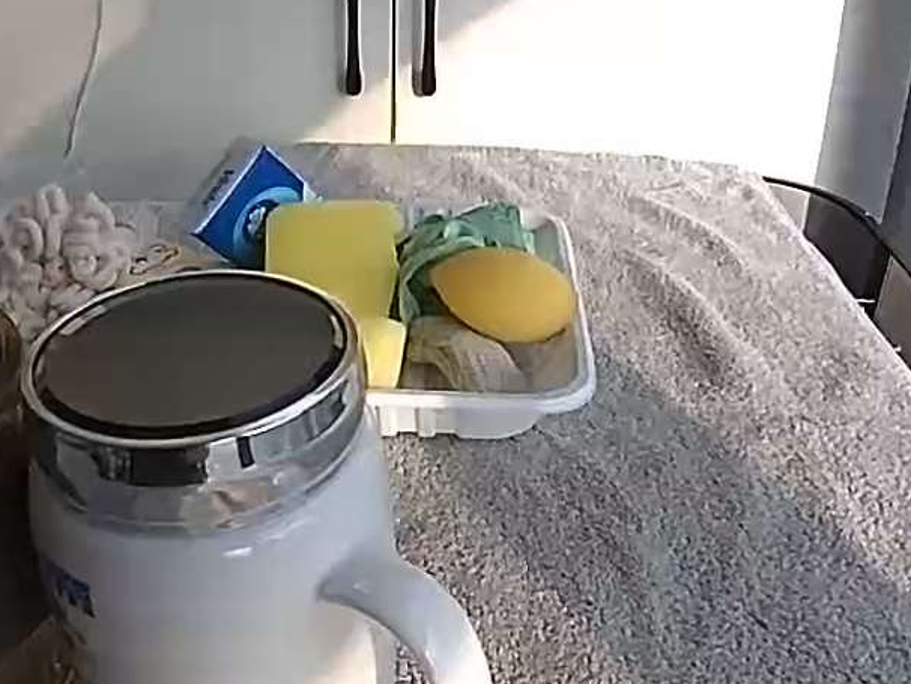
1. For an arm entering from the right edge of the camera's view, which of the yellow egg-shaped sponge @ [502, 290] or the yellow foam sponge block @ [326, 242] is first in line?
the yellow egg-shaped sponge
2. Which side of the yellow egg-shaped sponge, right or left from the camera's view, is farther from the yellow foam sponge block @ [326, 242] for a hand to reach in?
right
